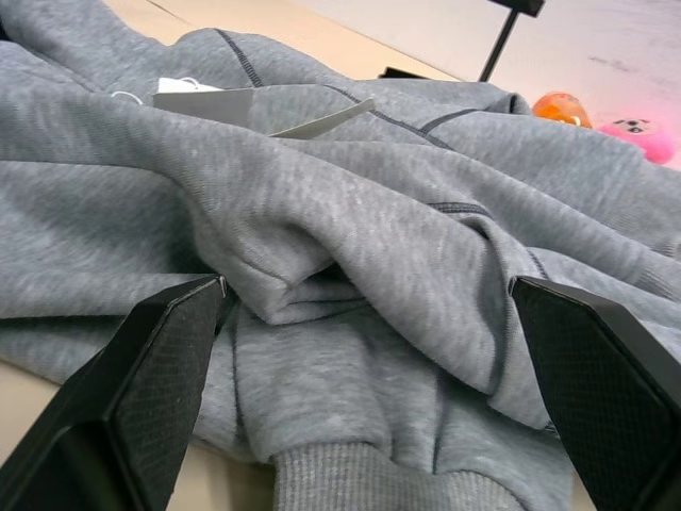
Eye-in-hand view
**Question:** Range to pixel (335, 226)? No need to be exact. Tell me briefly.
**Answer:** Measured from the camera, pixel (335, 226) is 12 centimetres away.

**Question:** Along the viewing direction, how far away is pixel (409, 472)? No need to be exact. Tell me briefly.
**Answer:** Relative to the camera, pixel (409, 472) sits at a depth of 11 centimetres.

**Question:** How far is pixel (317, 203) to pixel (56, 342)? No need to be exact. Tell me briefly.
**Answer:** The Euclidean distance from pixel (317, 203) to pixel (56, 342) measures 9 centimetres.

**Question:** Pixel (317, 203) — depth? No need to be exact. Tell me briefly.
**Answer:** Relative to the camera, pixel (317, 203) sits at a depth of 12 centimetres.

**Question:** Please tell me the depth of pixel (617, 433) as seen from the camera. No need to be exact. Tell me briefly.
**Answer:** Pixel (617, 433) is at a depth of 6 centimetres.

